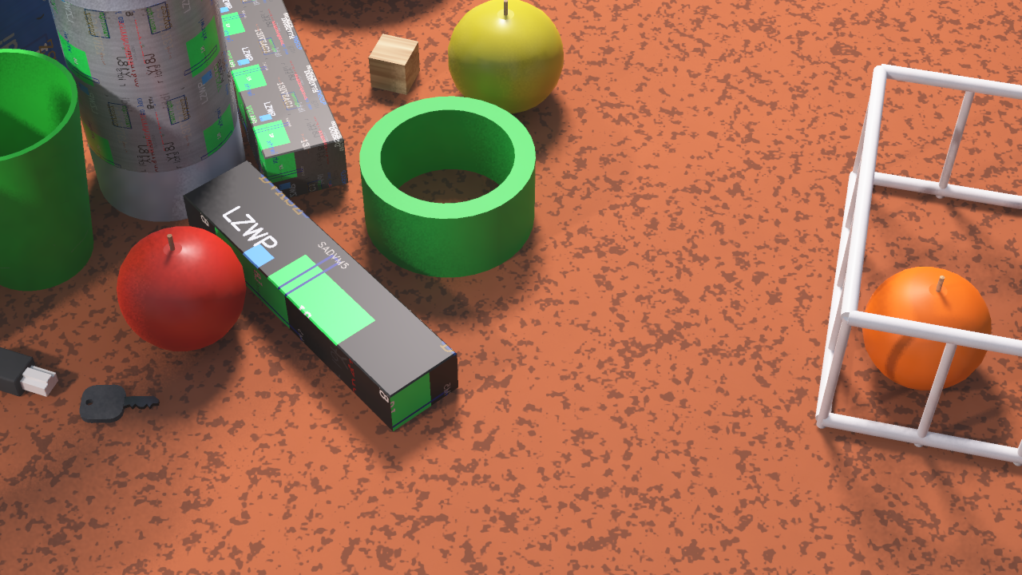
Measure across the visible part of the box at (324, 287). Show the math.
True size ≈ 5.1 cm
Edge pixels: (287, 325), (353, 259)
Apparent size = √((353 - 287)² + (325 - 259)²) = 93 px
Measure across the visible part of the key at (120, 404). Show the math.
True size ≈ 4.1 cm
Edge pixels: (81, 404), (158, 404)
Apparent size = 158 - 81 = 77 px
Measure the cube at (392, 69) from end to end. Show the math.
True size ≈ 3.4 cm
Edge pixels: (388, 90), (400, 37)
Apparent size = √((400 - 388)² + (90 - 37)²) = 54 px
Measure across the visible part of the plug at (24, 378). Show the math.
True size ≈ 2.1 cm
Edge pixels: (19, 396), (31, 357)
Apparent size = √((31 - 19)² + (396 - 357)²) = 41 px
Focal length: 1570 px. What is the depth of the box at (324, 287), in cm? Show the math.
Depth = focal length · true size / apparent size = 1570 · 5.1 / 93 = 86.1 cm
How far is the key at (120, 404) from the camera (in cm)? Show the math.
Depth = focal length · true size / apparent size = 1570 · 4.1 / 77 = 83.6 cm
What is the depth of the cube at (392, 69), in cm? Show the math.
Depth = focal length · true size / apparent size = 1570 · 3.4 / 54 = 98.9 cm
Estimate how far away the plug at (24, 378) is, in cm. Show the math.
Depth = focal length · true size / apparent size = 1570 · 2.1 / 41 = 80.4 cm
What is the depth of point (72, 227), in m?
0.86
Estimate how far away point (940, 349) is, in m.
0.80
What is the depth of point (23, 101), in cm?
86.7
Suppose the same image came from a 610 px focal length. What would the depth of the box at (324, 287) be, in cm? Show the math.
Depth = focal length · true size / apparent size = 610 · 5.1 / 93 = 33.5 cm
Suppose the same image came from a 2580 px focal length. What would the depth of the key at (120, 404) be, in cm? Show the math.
Depth = focal length · true size / apparent size = 2580 · 4.1 / 77 = 137.4 cm
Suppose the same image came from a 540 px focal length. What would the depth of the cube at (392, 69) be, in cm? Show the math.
Depth = focal length · true size / apparent size = 540 · 3.4 / 54 = 34.0 cm
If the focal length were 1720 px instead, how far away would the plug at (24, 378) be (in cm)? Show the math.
Depth = focal length · true size / apparent size = 1720 · 2.1 / 41 = 88.1 cm
